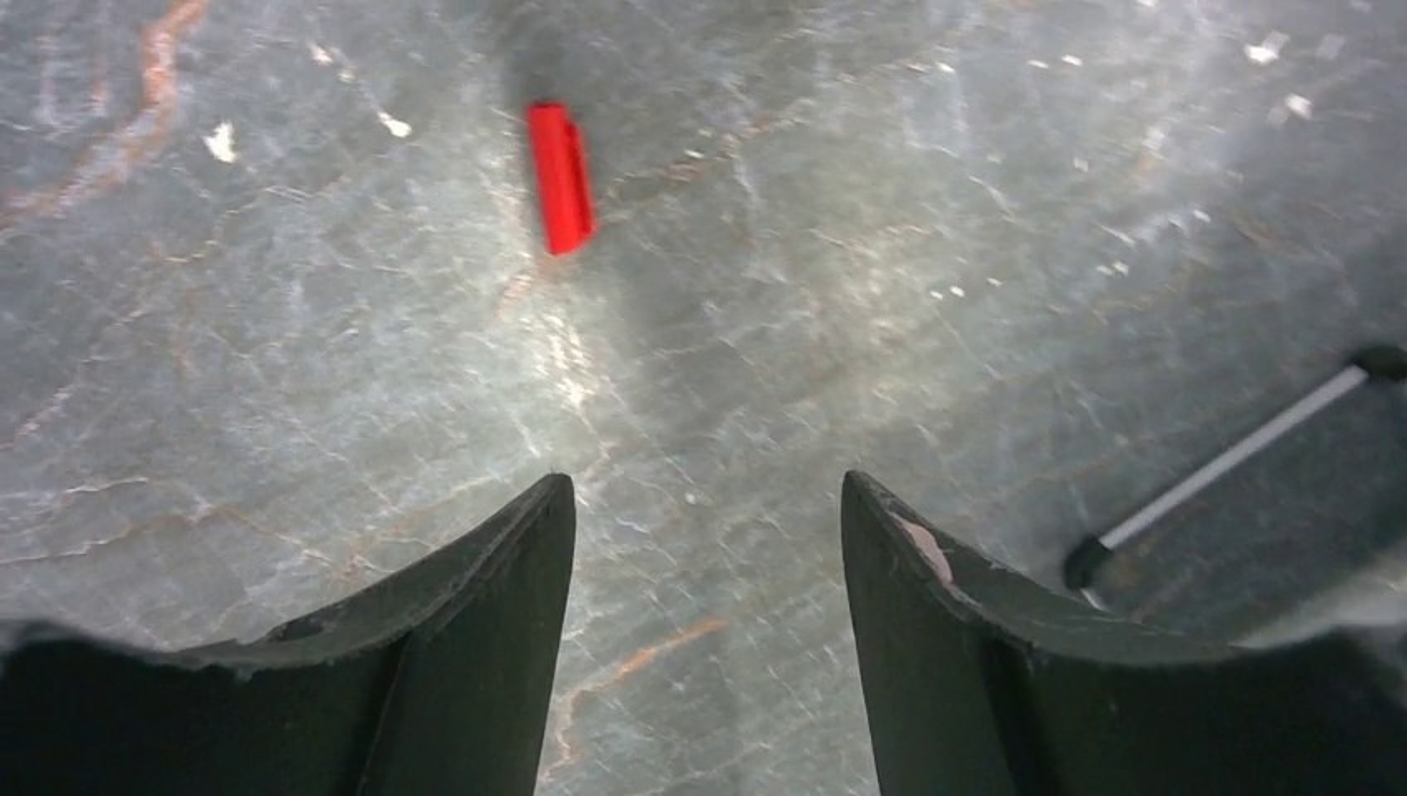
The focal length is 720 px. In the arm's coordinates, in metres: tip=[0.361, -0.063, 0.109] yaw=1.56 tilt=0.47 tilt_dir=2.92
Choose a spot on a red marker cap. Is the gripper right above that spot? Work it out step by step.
Red marker cap: at (559, 153)
Going straight down, the gripper lands at: (675, 333)
Gap right in the picture: about -0.032 m
Gap up in the picture: about 0.060 m
Picture right, in the arm's axes = (cos(yaw), sin(yaw)) = (cos(1.56), sin(1.56)) = (0.011, 1.000)
Picture up, in the arm's axes = (-sin(yaw), cos(yaw)) = (-1.000, 0.011)
Move = gap right * picture right + gap up * picture up = -0.032 * (0.011, 1.000) + 0.060 * (-1.000, 0.011) = (-0.060, -0.031) m
Goal = tip + move = (0.361, -0.063) + (-0.060, -0.031) = (0.301, -0.094) m
Length of the move = sqrt((-0.060)^2 + (-0.031)^2) = 0.068 m
Lined up (within 0.02 m)? 0.068 >= 0.02, so no
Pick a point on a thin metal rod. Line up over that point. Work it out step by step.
Thin metal rod: at (1341, 385)
Going straight down, the gripper lands at: (675, 333)
Gap right in the picture: about 0.268 m
Gap up in the picture: about -0.035 m
Picture right, in the arm's axes = (cos(yaw), sin(yaw)) = (cos(1.56), sin(1.56)) = (0.011, 1.000)
Picture up, in the arm's axes = (-sin(yaw), cos(yaw)) = (-1.000, 0.011)
Move = gap right * picture right + gap up * picture up = 0.268 * (0.011, 1.000) + (-0.035) * (-1.000, 0.011) = (0.038, 0.268) m
Goal = tip + move = (0.361, -0.063) + (0.038, 0.268) = (0.399, 0.205) m
Length of the move = sqrt(0.038^2 + 0.268^2) = 0.271 m
Already lined up (within 0.02 m)? 0.271 >= 0.02, so no
